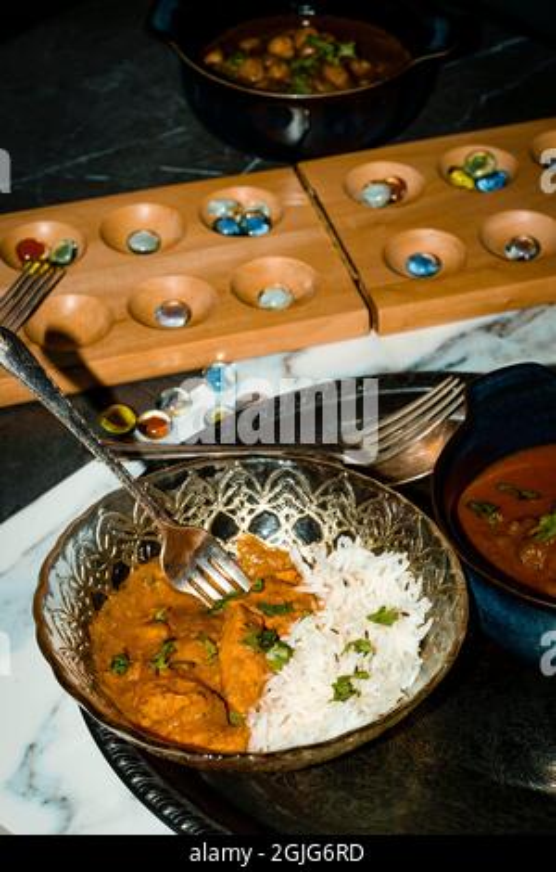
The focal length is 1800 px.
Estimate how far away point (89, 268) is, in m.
0.919
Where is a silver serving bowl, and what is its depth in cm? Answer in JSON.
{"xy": [234, 514], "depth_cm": 75.3}
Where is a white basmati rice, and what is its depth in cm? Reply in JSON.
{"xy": [330, 655], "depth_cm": 68.3}
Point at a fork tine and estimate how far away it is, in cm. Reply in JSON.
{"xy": [417, 407], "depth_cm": 80.5}
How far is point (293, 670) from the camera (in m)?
0.677
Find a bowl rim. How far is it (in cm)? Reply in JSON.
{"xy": [254, 756], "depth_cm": 63.5}
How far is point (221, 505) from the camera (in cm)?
75.1
